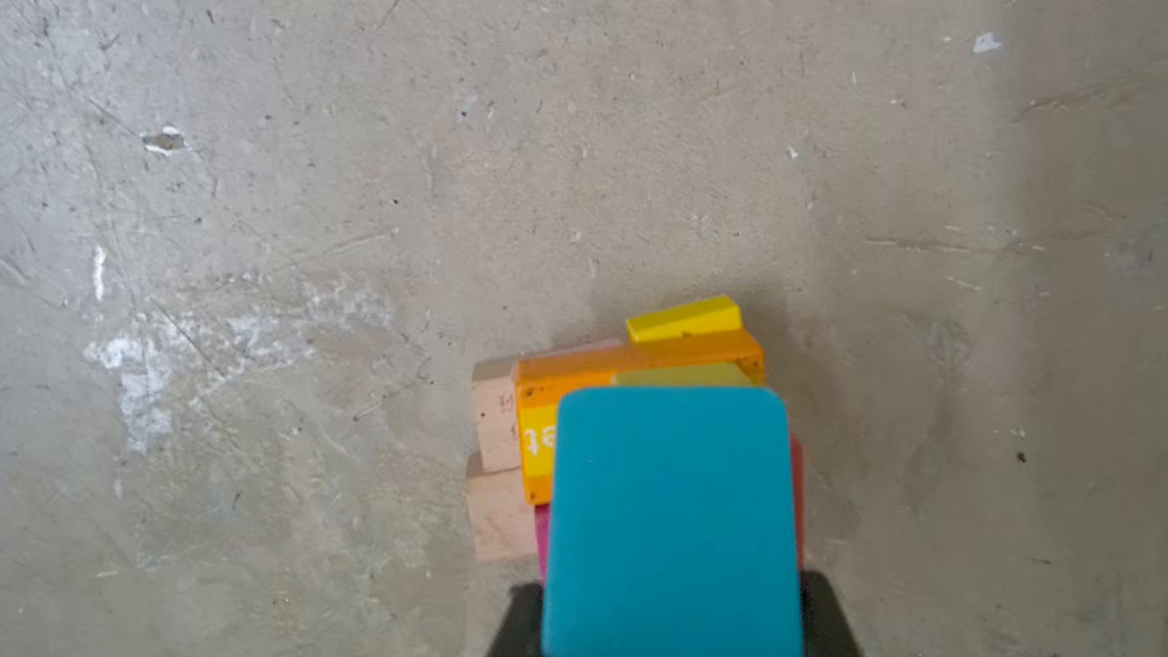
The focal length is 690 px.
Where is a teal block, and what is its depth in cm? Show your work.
Pixel: (672, 579)
Edge pixels: (546, 592), (798, 599)
Size in the image = √((798 - 546)² + (599 - 592)²) = 252 px
Actual size ≈ 2.9 cm
Depth = focal length × actual size / size in the image = 690 × 2.9 / 252 = 7.9 cm
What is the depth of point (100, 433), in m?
0.179
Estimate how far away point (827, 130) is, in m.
0.201
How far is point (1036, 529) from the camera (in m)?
0.238
